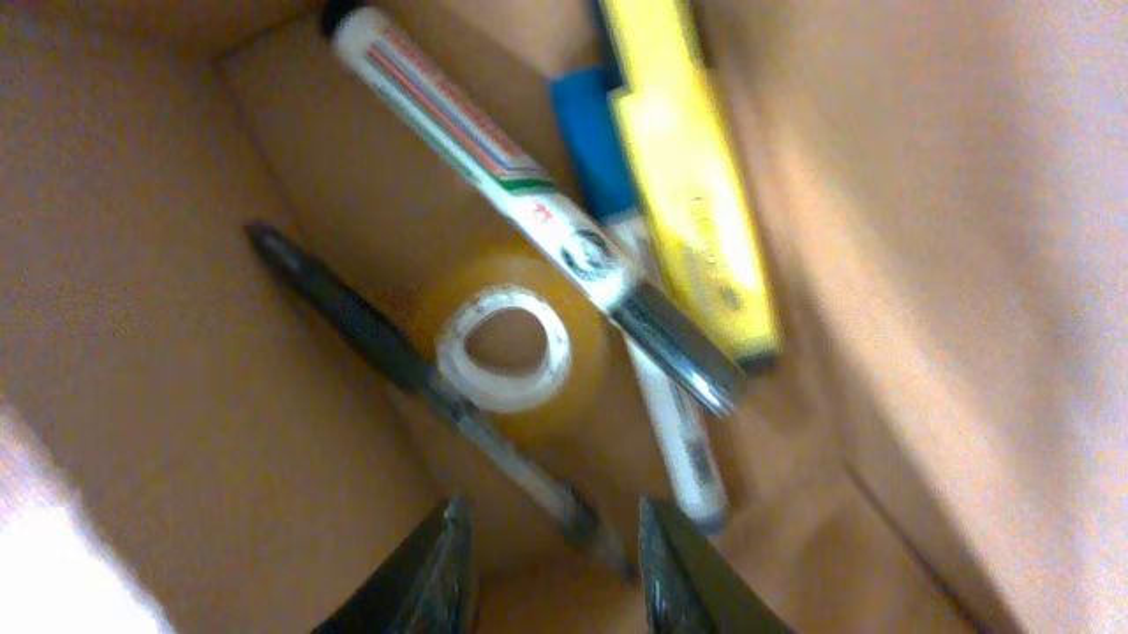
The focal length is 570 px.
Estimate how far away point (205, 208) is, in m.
0.131
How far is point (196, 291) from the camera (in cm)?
12.0
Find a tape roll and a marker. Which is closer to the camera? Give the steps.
Tape roll: pixel (534, 397), depth ≈ 17.6 cm
Marker: pixel (374, 46), depth ≈ 14.4 cm
Compare the depths: 14.4 < 17.6
Closer: marker
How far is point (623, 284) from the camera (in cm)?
14.6
